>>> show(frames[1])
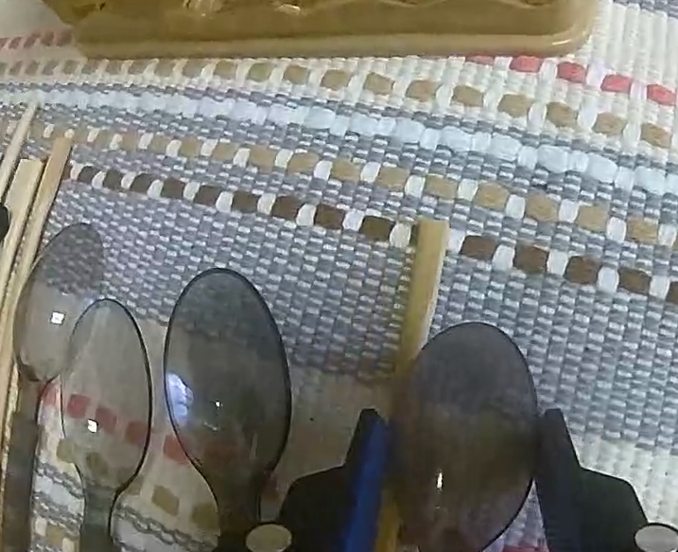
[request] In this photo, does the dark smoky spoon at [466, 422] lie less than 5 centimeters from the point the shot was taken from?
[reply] No
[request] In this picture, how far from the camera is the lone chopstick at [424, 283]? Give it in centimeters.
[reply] 13.8 centimeters
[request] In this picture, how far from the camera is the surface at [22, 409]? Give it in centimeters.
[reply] 16.5 centimeters
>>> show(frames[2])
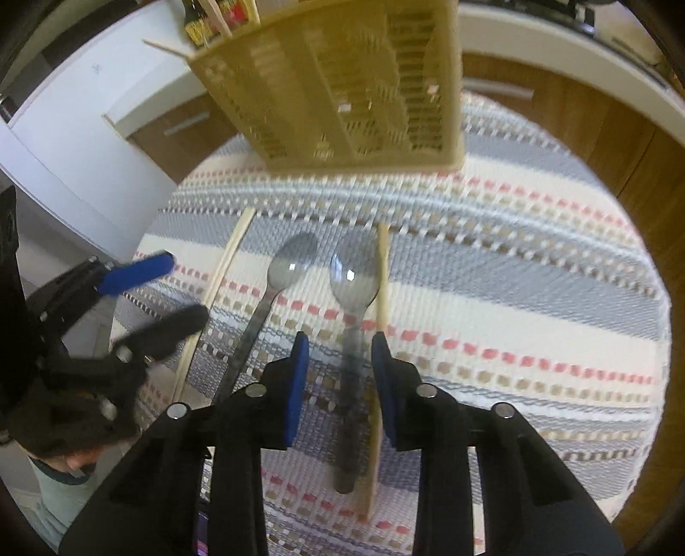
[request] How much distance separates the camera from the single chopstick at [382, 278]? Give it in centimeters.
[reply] 17.3 centimeters
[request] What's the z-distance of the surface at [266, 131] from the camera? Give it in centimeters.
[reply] 17.7 centimeters
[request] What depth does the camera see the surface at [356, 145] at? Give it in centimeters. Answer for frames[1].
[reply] 15.4 centimeters
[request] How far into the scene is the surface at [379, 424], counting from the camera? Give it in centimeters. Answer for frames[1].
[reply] 11.7 centimeters
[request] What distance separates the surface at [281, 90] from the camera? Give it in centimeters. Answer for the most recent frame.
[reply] 13.5 centimeters
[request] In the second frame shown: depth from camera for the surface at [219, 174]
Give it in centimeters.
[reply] 28.4 centimeters
